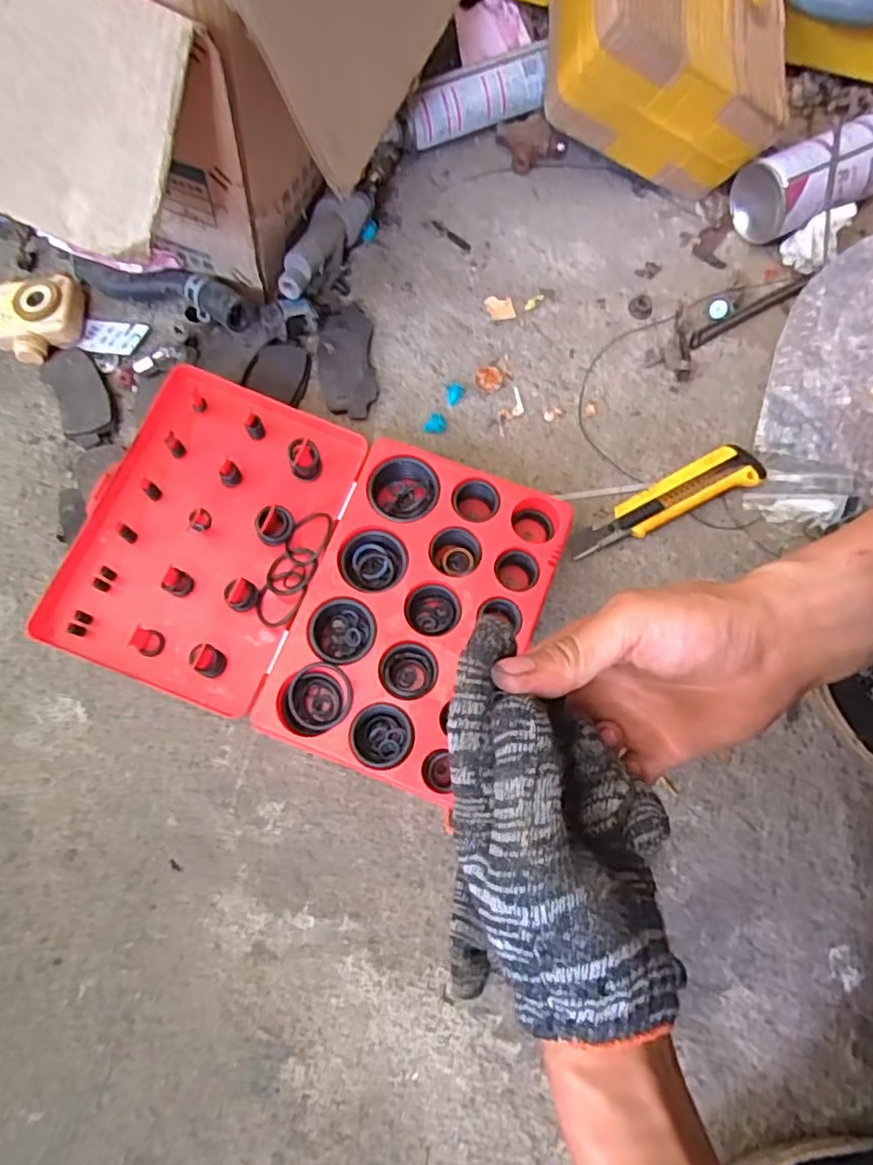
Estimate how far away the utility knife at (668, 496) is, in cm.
51.5
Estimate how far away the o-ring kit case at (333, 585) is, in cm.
48.1
